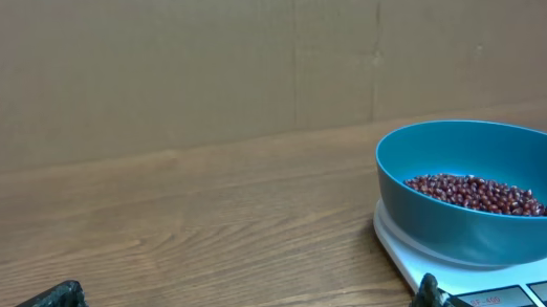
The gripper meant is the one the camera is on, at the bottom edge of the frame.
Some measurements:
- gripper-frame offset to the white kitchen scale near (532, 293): Right: 21.5 cm / down: 12.0 cm / forward: 12.4 cm.
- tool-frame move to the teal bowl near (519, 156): Right: 25.6 cm / down: 5.0 cm / forward: 23.1 cm.
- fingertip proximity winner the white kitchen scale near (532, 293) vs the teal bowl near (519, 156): The white kitchen scale.
